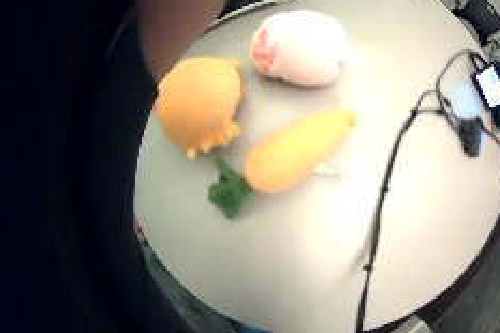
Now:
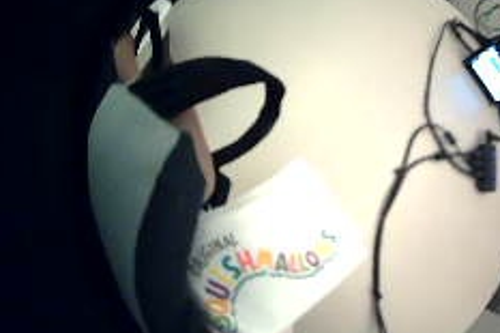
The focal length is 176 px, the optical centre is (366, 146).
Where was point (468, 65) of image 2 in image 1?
[474, 78]
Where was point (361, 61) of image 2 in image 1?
[405, 46]
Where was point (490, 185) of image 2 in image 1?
[474, 151]
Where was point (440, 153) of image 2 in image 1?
[441, 109]
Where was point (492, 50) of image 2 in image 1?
[492, 69]
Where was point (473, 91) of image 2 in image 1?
[474, 96]
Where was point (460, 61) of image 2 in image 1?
[469, 75]
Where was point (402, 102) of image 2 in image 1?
[423, 74]
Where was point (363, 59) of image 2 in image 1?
[406, 46]
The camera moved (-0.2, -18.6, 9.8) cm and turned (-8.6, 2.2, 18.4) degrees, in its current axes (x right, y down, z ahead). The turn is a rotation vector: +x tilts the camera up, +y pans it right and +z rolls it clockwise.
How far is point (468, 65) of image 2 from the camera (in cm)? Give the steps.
Match in image 1: (474, 78)
Lens distortion: too large to triangulate
Estimated depth ≈ 31.4 cm
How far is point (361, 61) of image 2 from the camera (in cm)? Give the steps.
Match in image 1: (405, 46)
Lens distortion: too large to triangulate
Estimated depth ≈ 24.0 cm
